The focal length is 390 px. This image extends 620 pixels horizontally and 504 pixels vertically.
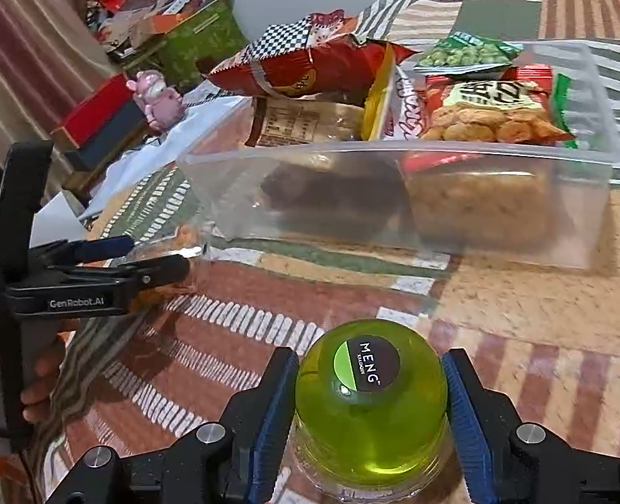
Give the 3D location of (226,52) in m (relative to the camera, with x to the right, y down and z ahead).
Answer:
(-0.412, -0.914, 1.617)

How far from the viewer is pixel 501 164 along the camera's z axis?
147 millimetres

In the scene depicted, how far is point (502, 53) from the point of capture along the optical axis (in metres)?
0.184

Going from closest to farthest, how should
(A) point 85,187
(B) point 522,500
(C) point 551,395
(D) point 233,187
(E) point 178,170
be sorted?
(B) point 522,500, (C) point 551,395, (D) point 233,187, (E) point 178,170, (A) point 85,187

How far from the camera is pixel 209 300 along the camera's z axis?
9.78 inches

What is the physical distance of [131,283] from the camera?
0.647ft

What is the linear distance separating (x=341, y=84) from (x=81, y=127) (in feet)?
3.634

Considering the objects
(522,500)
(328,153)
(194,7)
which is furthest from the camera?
(194,7)

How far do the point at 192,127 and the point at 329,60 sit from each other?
800 millimetres

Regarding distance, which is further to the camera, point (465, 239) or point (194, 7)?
point (194, 7)

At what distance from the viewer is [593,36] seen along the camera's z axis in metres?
0.295

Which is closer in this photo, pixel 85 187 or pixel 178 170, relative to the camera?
pixel 178 170

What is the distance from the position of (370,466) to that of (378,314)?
0.319 feet

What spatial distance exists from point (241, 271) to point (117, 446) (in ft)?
0.460

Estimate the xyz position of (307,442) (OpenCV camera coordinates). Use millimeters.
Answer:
(-2, 57, 108)

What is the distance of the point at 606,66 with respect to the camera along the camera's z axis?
0.886ft

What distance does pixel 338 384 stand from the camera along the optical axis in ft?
0.330

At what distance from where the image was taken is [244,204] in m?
0.255

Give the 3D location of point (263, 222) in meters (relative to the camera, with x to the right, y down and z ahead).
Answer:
(-0.031, -0.020, 0.263)

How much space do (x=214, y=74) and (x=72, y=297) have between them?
0.490 ft

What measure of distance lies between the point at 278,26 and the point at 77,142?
0.684 metres

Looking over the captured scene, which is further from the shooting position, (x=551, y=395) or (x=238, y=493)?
(x=551, y=395)

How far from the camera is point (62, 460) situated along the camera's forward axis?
20.6 cm
